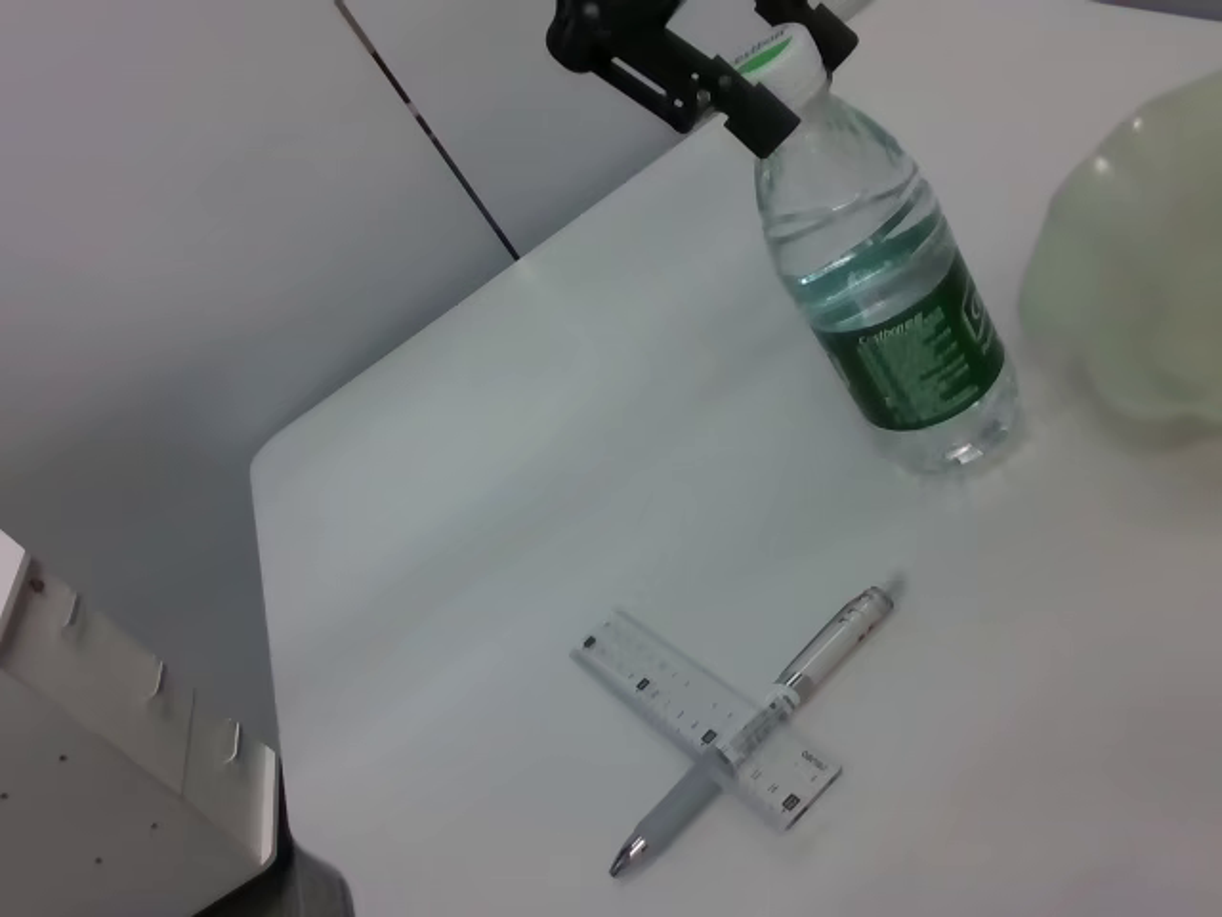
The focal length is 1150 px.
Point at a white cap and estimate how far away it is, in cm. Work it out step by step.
Pixel: (783, 62)
Edges: (764, 85), (816, 48)
Size in pixels = √((816 - 764)² + (85 - 48)²) = 64 px
Actual size ≈ 1.9 cm
Depth = focal length × actual size / size in pixels = 1150 × 1.9 / 64 = 34.1 cm
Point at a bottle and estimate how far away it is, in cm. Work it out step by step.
Pixel: (867, 258)
Edges: (760, 43), (969, 462)
Size in pixels = √((969 - 760)² + (462 - 43)²) = 468 px
Actual size ≈ 17.1 cm
Depth = focal length × actual size / size in pixels = 1150 × 17.1 / 468 = 42.0 cm
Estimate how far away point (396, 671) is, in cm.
54.8
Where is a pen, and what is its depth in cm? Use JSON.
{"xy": [867, 610], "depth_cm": 41.6}
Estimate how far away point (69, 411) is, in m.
0.77
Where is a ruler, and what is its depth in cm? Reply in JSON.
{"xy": [739, 736], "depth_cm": 40.1}
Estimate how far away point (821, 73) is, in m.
0.37
